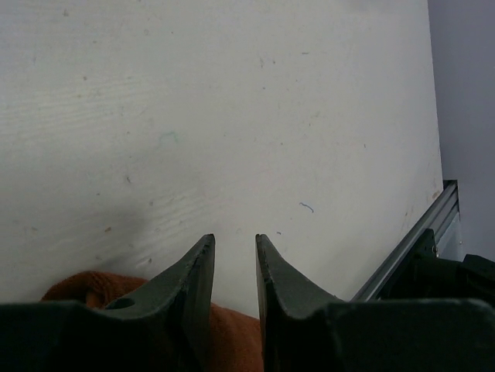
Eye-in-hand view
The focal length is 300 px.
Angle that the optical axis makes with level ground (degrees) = 48
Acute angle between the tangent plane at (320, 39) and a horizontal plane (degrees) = 0
